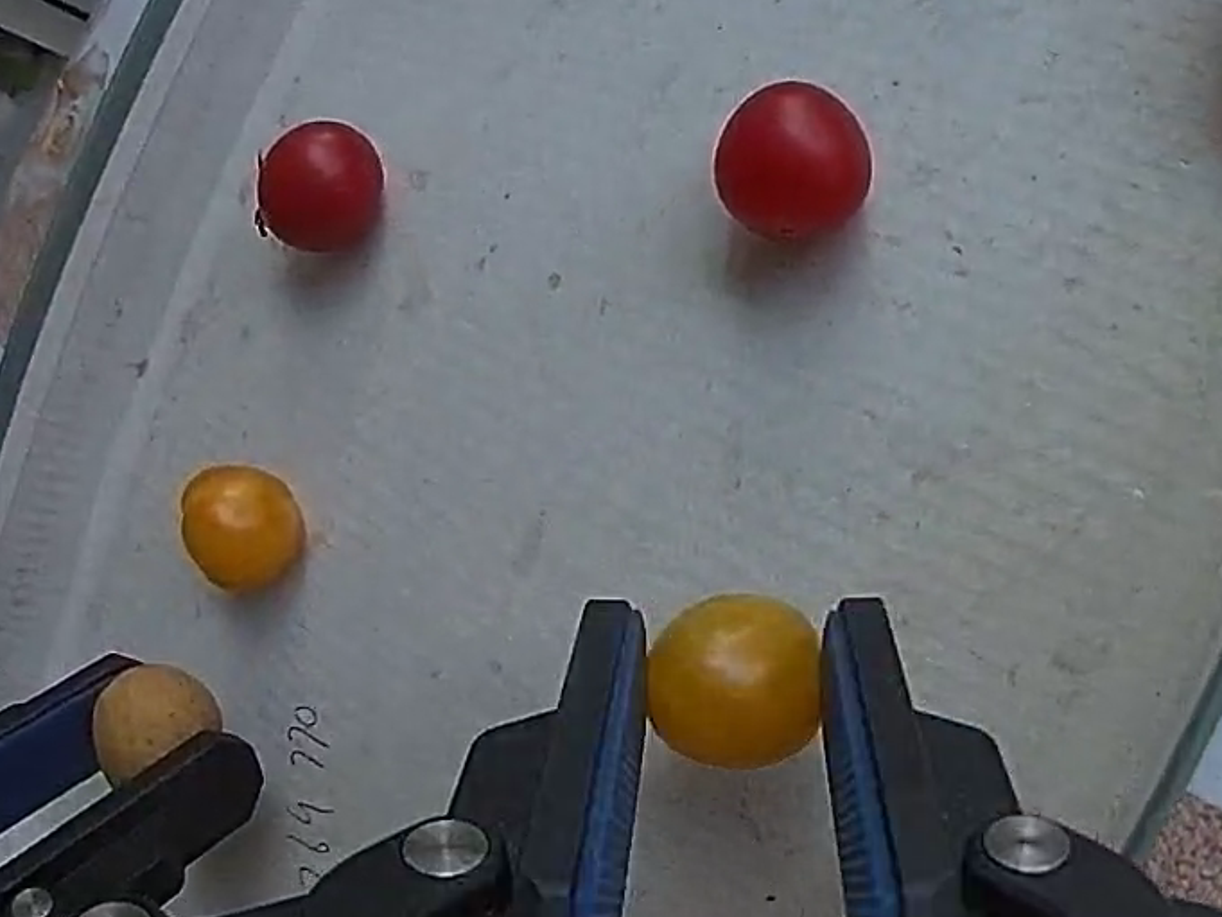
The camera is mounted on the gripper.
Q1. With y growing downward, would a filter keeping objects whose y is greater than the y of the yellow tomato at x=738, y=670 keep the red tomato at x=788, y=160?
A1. no

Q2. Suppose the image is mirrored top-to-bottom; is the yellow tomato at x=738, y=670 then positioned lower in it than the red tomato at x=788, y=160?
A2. no

